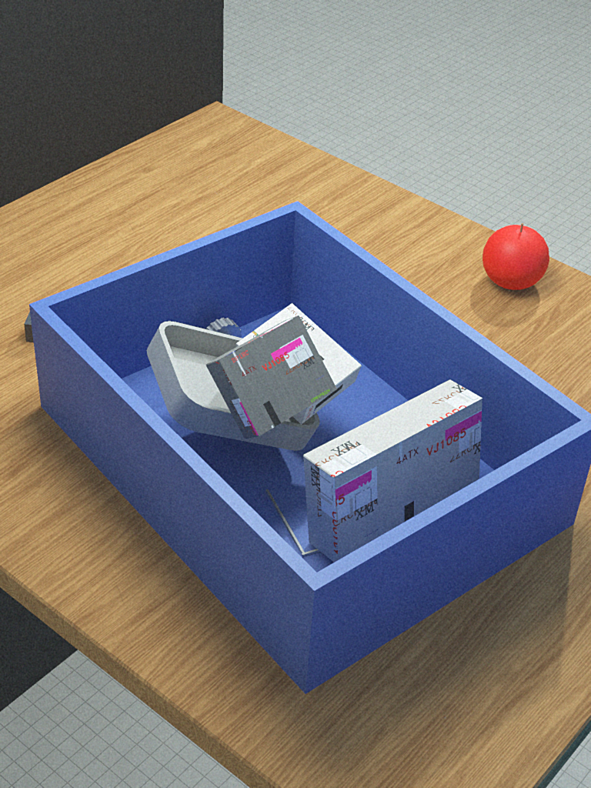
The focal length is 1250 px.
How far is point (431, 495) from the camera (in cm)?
106.9
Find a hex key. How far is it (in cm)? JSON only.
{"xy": [289, 529], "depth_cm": 106.1}
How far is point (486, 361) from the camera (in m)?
1.080
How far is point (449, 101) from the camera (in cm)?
347.6
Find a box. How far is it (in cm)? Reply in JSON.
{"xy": [272, 377], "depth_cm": 102.3}
